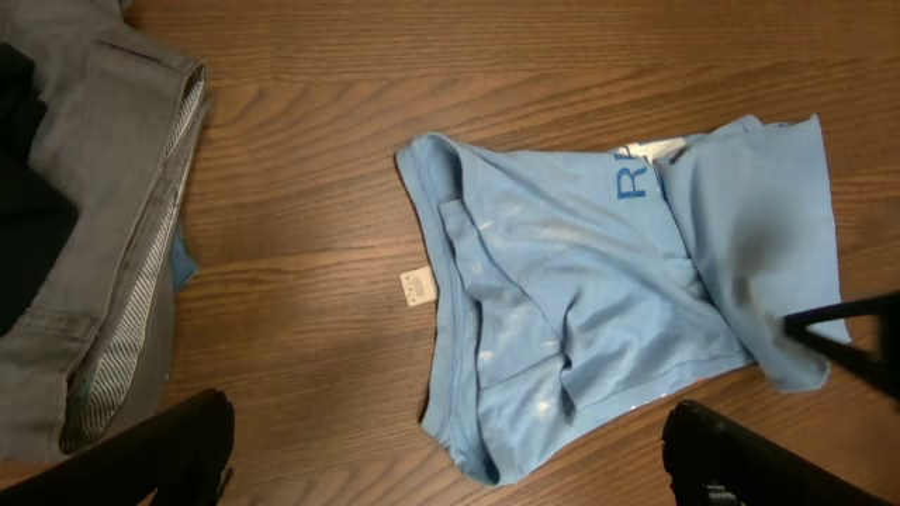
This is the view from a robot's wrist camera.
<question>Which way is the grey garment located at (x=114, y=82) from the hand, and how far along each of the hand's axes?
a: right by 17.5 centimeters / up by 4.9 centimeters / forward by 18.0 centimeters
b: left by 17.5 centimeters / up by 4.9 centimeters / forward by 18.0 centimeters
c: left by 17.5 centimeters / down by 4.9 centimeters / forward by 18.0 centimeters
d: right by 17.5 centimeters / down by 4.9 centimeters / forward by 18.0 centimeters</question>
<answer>b</answer>
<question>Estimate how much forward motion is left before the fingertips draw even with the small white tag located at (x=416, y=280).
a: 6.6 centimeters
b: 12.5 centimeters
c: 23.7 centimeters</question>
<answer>c</answer>
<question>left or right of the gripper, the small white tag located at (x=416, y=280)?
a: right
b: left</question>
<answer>b</answer>
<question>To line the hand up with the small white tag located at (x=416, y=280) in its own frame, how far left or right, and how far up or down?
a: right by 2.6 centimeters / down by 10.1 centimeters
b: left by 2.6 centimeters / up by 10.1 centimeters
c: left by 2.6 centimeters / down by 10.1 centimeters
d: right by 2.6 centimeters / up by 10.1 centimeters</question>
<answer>c</answer>
